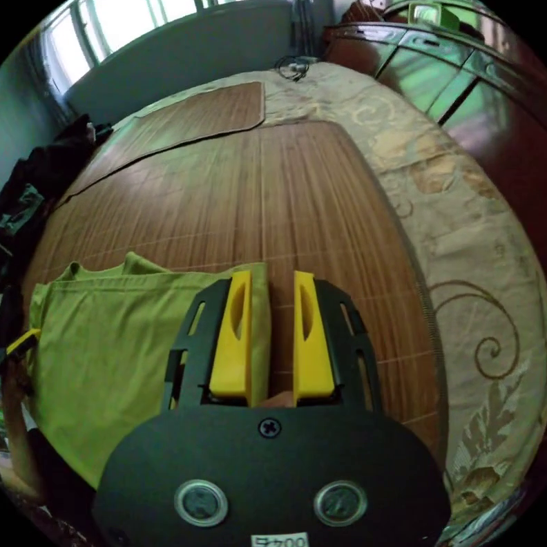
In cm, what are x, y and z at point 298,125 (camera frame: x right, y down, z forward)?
(6.7, -41.9, 45.4)

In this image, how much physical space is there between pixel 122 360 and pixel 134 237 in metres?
0.238

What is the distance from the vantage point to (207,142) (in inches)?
18.26

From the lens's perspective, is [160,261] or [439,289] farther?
[160,261]

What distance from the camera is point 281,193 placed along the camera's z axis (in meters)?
0.327

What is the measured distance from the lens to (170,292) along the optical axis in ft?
0.866

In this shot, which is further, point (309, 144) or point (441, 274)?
point (309, 144)

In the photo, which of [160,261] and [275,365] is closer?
[275,365]

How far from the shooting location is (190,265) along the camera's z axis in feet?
0.927

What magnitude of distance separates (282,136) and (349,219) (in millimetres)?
315

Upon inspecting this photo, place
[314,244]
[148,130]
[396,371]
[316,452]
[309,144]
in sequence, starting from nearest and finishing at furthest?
1. [316,452]
2. [396,371]
3. [314,244]
4. [309,144]
5. [148,130]

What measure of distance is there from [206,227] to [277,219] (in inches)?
4.83

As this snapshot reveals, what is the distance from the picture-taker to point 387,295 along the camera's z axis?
225 mm

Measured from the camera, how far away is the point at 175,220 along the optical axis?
0.334m

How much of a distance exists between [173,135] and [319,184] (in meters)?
0.589

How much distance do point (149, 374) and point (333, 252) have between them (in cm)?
31.1

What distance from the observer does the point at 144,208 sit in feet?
1.215

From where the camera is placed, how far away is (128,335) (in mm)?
241

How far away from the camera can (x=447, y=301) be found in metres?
0.202

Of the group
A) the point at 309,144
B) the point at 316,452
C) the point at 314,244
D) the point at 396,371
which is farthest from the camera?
the point at 309,144

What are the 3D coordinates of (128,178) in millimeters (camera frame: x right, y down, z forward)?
(-442, -295, 456)

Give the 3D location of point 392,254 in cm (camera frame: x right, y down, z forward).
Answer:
(17.3, -3.0, 25.0)

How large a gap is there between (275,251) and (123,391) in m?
0.316
